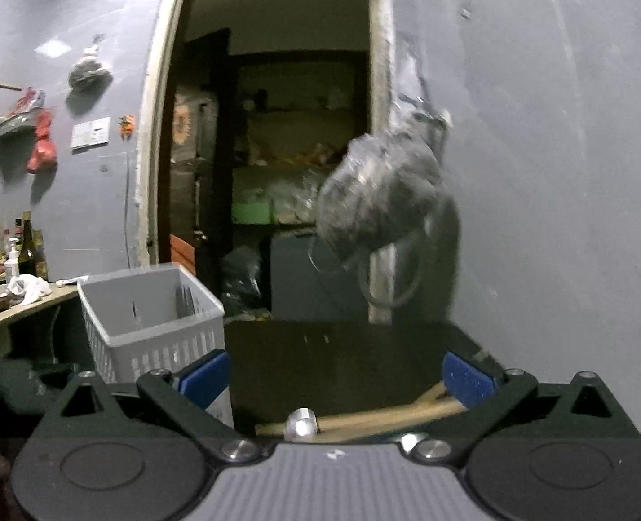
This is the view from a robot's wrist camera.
Between the spoon bowl located at (300, 425) and point (518, 287), the greater distance from the camera belongs to point (518, 287).
Measured from the camera, point (452, 171) is 68.7 centimetres away.
Judging by eye, point (214, 366) is 11.3 centimetres from the camera.
Comparing point (139, 126) with point (348, 113), the object at greater depth is point (348, 113).
From the lens, point (283, 262) is about 129.2 centimetres away.
